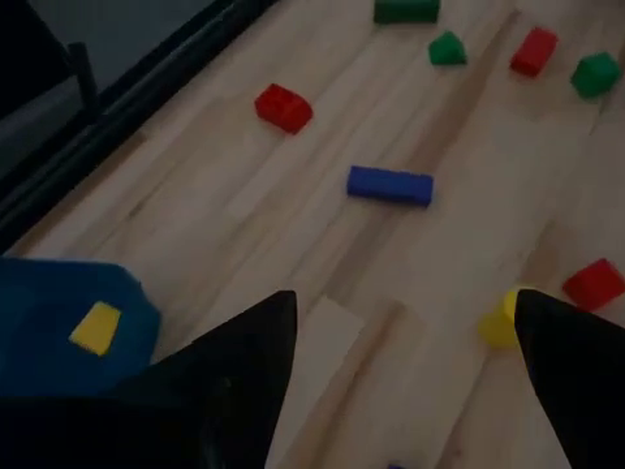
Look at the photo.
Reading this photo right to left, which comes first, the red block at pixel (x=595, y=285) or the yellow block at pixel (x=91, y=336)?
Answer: the red block
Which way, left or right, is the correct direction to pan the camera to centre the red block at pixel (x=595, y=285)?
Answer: right
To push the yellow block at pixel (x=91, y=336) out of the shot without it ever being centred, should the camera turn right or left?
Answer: right
